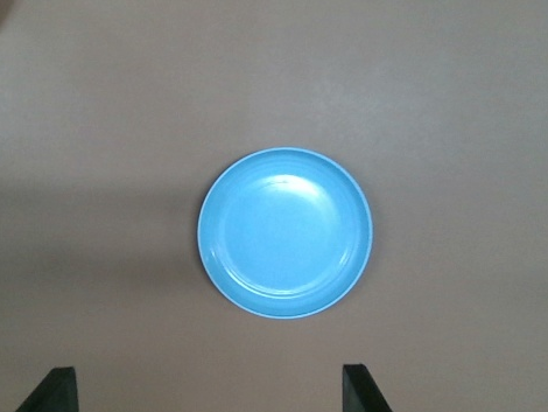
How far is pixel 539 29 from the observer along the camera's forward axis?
0.52 meters

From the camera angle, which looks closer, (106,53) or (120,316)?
(106,53)

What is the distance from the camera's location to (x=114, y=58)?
1.667ft

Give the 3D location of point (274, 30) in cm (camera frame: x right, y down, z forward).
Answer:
(0.0, -19.8, 51.2)

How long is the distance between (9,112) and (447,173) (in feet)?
1.70

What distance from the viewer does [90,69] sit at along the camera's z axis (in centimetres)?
50.8

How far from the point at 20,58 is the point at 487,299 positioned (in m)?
0.62

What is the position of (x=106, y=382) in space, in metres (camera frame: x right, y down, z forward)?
(-0.212, 0.224, 0.555)

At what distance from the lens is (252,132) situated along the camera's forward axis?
1.720 ft

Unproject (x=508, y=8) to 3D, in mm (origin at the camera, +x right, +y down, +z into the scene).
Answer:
(260, -219, 519)

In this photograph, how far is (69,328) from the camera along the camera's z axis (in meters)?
0.55

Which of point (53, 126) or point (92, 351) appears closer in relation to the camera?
point (53, 126)

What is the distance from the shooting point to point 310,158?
0.51 m

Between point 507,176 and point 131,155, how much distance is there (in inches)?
17.30

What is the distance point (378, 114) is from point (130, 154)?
29.2 centimetres

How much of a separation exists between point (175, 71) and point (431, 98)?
29.5 cm

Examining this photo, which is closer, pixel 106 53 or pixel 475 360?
pixel 106 53

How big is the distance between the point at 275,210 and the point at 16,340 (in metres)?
0.37

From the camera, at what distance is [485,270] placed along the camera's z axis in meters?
0.55

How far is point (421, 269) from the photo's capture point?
1.804ft

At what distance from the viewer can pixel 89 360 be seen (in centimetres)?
55.1
